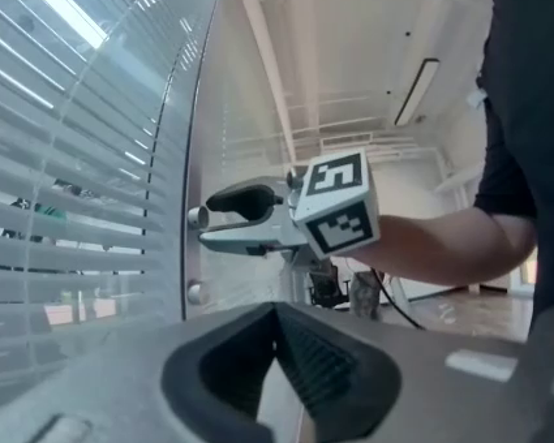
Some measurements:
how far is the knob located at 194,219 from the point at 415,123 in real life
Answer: about 375.6 centimetres
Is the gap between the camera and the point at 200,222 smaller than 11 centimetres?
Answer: no
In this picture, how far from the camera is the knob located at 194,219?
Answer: about 22.5 centimetres
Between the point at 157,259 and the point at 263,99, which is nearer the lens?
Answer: the point at 157,259
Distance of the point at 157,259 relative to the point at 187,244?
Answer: about 3.9 centimetres
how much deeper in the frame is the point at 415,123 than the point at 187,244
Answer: about 244.3 centimetres
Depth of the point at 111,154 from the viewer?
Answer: about 15.0 centimetres
